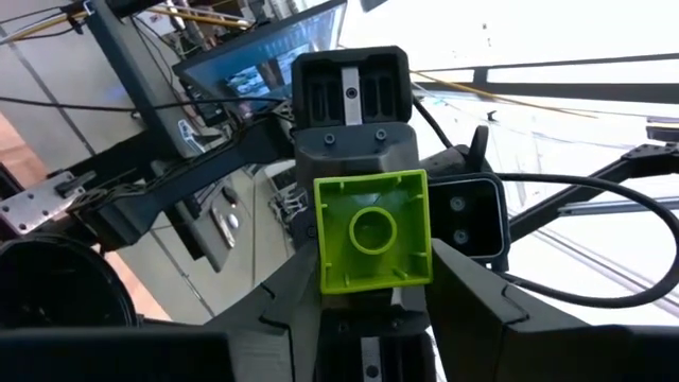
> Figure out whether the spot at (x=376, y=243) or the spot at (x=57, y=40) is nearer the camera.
spot at (x=376, y=243)
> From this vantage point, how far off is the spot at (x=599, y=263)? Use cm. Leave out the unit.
291
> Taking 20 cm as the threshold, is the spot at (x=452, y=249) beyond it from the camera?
Nope.
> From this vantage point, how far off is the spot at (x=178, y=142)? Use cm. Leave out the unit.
92
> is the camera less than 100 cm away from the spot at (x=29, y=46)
Nope.
